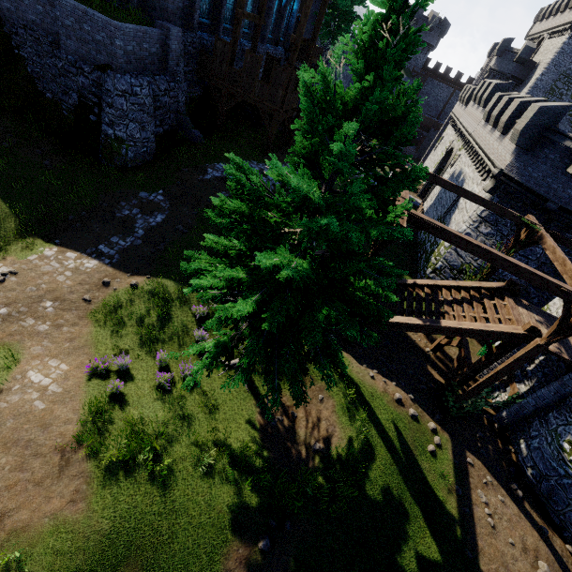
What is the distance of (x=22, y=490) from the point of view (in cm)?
700

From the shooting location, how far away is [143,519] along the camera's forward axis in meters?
7.35

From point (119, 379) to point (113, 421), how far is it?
4.83ft

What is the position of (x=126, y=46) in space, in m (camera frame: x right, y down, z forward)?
(-7.68, -11.50, 14.47)

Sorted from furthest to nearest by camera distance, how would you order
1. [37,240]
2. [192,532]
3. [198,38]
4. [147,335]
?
[198,38]
[37,240]
[147,335]
[192,532]

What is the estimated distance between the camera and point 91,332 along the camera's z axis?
11.0 meters

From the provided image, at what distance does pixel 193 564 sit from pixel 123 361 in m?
5.92

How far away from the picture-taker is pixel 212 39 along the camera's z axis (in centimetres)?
2031

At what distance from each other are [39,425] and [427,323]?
42.9 feet

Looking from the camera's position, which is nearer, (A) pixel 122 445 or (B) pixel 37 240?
(A) pixel 122 445

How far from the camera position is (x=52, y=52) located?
50.6 ft

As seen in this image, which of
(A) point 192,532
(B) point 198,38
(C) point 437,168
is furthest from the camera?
(C) point 437,168

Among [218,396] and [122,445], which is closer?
[122,445]

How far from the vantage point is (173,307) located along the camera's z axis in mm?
12113

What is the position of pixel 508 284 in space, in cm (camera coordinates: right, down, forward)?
(970, -6, 1304)

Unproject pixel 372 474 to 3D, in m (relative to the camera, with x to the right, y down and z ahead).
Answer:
(2.84, 6.18, 9.78)

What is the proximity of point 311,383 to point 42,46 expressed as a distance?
21161 millimetres

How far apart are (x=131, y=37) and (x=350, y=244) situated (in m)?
16.9

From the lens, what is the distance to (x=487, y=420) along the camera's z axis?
44.6ft

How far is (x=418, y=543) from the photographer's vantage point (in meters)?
9.27

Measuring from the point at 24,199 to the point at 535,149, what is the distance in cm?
2494

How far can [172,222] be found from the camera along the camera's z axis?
48.2 feet
